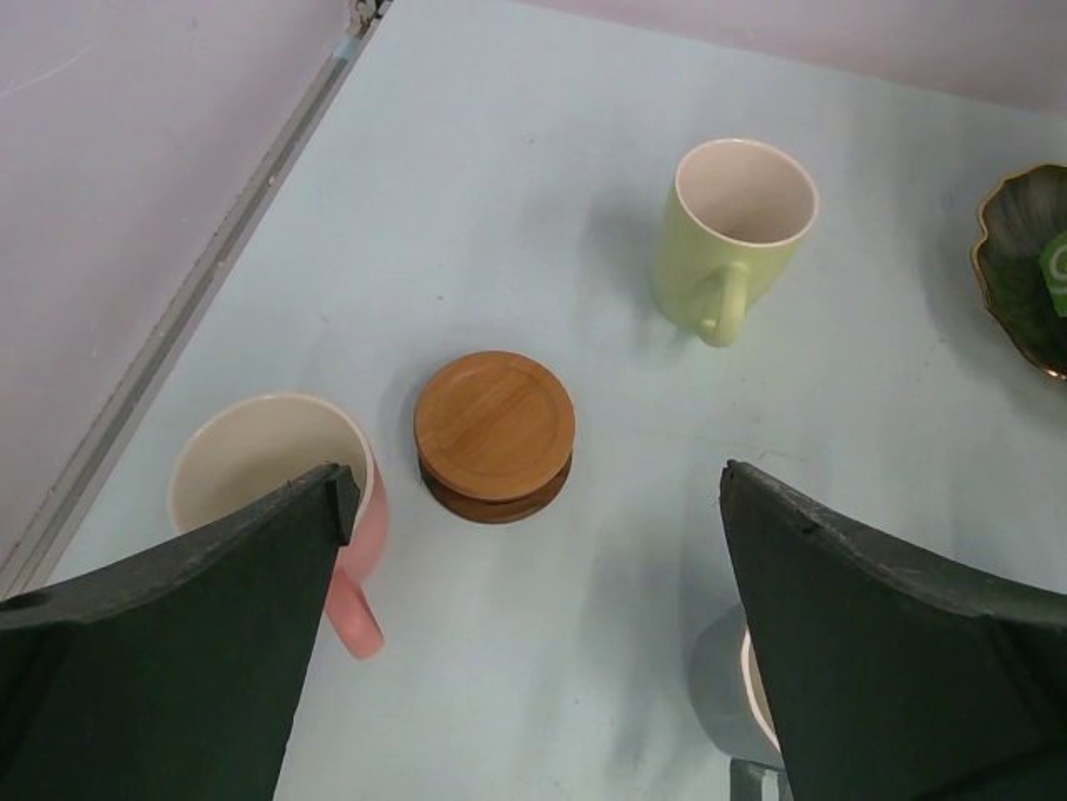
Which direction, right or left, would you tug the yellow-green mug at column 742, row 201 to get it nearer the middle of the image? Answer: Left
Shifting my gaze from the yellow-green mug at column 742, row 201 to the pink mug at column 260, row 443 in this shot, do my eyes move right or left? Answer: Left
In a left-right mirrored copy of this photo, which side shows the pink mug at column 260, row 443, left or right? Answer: Right
